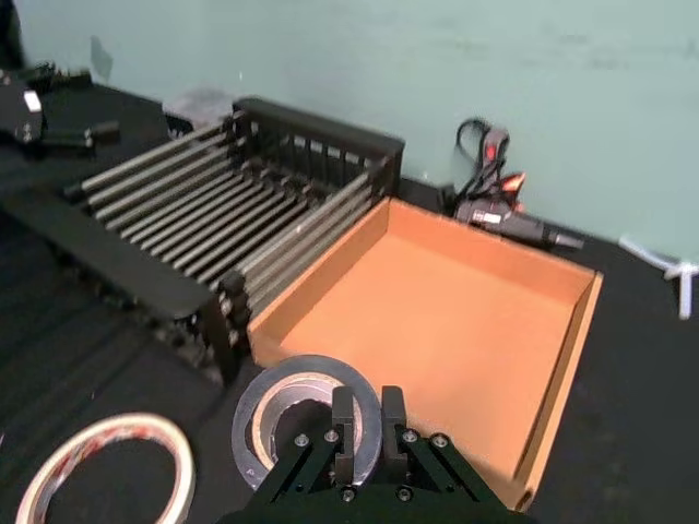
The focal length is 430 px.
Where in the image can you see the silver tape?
[296, 418]

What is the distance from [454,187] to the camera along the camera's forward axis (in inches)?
20.14

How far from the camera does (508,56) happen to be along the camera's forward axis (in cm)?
39.8

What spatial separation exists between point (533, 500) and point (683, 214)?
0.306 meters

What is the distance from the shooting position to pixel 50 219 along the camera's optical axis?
1.030ft

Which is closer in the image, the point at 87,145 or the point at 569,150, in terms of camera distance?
the point at 87,145

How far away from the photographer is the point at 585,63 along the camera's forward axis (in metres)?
0.367

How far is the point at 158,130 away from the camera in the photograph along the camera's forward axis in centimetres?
64.3

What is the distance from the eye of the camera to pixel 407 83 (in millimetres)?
470

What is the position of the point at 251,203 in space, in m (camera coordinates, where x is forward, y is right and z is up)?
(0.467, -0.109, 0.070)

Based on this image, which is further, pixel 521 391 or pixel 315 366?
pixel 521 391

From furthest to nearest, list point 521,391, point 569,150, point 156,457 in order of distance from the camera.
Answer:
point 569,150 > point 521,391 > point 156,457

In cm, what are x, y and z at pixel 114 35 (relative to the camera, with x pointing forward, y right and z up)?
(71.3, -39.9, 39.0)

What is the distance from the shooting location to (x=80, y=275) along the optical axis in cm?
38.5

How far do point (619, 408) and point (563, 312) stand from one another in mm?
92

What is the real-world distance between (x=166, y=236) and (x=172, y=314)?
205 mm

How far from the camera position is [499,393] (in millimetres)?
308

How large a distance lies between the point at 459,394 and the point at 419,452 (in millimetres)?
170
